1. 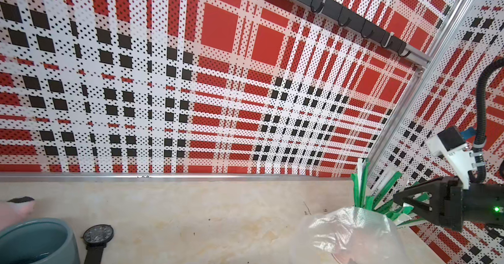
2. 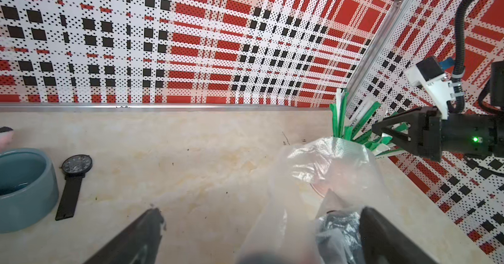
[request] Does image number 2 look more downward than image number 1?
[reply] Yes.
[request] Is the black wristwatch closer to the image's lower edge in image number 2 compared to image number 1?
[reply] No.
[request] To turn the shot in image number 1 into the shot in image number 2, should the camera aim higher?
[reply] No.
